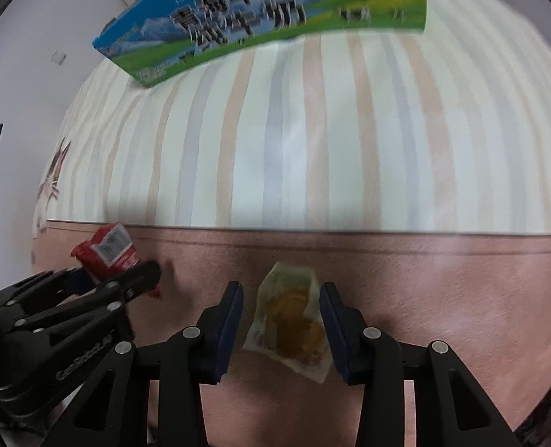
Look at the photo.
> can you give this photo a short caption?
black gripper above a small tan item
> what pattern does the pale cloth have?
it has stripes in beige and grey-blue on a whitish background.
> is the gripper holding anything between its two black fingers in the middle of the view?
no, neither finger is gripping anything.
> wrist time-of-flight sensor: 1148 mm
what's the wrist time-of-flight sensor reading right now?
it's reading 1148 mm.
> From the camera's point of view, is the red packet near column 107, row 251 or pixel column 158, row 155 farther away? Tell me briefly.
Looks like pixel column 158, row 155.
